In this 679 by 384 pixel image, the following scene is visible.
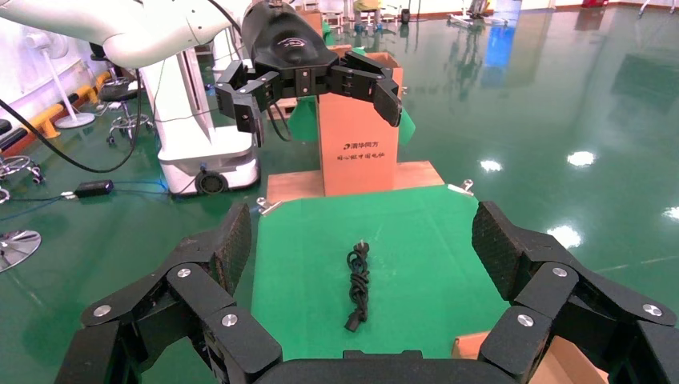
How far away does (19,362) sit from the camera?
604mm

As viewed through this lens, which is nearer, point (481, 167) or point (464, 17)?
point (481, 167)

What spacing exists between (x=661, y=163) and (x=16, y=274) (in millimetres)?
1787

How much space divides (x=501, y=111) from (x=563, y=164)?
44.7cm

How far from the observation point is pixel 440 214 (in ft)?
2.891

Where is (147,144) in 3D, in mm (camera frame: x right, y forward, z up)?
(-740, 1324, 196)

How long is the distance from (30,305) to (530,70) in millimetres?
2309

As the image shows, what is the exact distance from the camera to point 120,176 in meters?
1.125

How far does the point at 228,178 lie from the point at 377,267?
1.769 ft

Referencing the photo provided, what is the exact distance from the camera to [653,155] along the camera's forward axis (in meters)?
1.131

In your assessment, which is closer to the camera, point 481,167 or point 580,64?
point 481,167

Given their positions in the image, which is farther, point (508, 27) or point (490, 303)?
point (508, 27)

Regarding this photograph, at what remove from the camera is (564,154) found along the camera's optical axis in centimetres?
114.9

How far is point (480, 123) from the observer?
53.89 inches

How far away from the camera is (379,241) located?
0.809 metres

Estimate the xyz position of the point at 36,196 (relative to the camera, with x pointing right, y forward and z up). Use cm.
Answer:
(-92.3, 104.5, -0.2)

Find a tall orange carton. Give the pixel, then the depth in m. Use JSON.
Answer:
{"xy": [359, 129], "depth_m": 0.865}

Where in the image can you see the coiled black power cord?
(357, 286)

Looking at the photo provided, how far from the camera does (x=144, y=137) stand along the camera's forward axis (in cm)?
137.1
